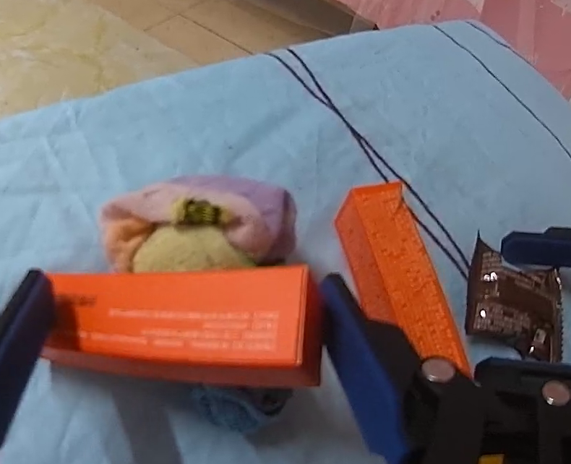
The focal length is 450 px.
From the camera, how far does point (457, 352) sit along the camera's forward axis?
143mm

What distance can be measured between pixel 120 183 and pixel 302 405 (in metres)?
0.110

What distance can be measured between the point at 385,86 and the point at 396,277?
0.476 feet

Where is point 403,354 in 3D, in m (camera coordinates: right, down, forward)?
(0.025, 0.025, 0.088)

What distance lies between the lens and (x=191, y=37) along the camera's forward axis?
1446 mm

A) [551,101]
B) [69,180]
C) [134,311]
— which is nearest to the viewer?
[134,311]

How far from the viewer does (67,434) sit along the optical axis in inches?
4.59

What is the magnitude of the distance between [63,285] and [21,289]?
1.9 cm

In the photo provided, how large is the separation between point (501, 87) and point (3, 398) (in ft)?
1.131

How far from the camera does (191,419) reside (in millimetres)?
132

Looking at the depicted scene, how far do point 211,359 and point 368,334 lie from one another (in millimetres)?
34

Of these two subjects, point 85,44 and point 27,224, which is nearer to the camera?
point 27,224

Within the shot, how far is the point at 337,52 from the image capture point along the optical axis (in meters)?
0.260

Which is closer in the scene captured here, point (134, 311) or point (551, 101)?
point (134, 311)

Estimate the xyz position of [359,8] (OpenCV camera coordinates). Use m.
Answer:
(0.272, -0.710, 1.317)

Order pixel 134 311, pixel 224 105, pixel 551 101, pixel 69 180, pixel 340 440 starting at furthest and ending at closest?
pixel 551 101
pixel 224 105
pixel 69 180
pixel 340 440
pixel 134 311

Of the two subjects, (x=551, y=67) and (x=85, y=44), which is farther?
(x=85, y=44)

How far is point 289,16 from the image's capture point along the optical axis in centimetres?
151.2

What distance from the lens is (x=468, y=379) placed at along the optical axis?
8.1 cm

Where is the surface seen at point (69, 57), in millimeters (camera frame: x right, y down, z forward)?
(-696, -570, 1252)

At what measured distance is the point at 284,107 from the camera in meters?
0.219

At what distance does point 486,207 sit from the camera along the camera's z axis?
22.1 cm

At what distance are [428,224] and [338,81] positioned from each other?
9.8cm
